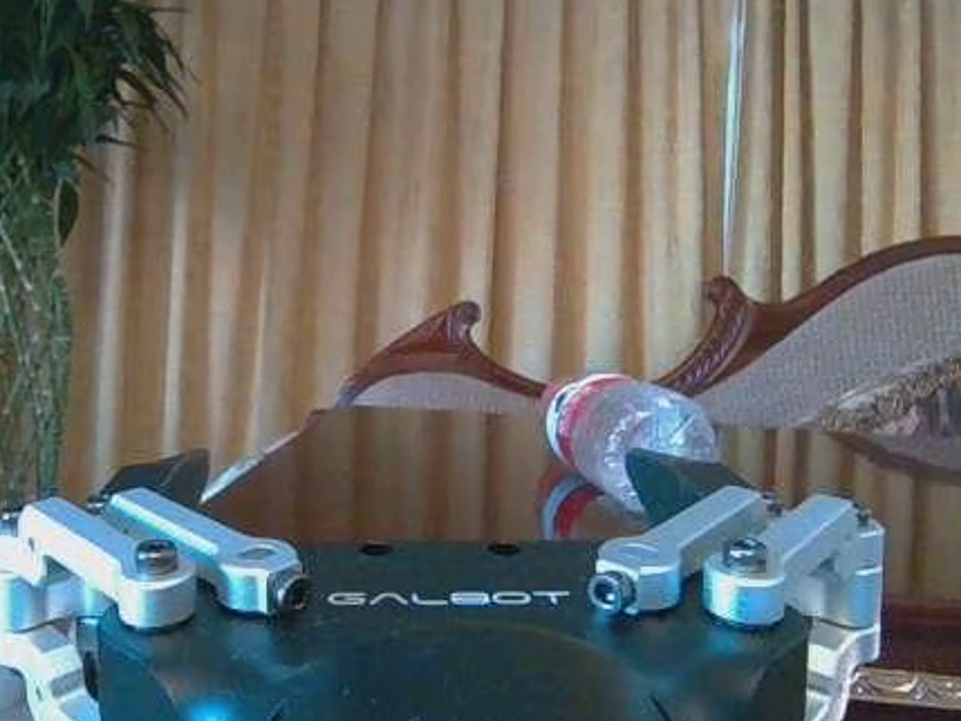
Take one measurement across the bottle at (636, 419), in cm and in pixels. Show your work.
Actual size: about 7.1 cm
Opposite edges: (571, 464), (674, 394)
Apparent size = sqrt((674 - 571)^2 + (464 - 394)^2) = 125 px
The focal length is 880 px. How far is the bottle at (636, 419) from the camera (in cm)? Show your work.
Distance from the camera = focal length * actual size / apparent size = 880 * 7.1 / 125 = 50.0 cm
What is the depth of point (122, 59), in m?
2.056
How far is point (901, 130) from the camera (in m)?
2.399
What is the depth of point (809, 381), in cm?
181.5
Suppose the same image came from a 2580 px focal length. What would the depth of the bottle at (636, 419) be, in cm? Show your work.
Distance from the camera = focal length * actual size / apparent size = 2580 * 7.1 / 125 = 146.5 cm
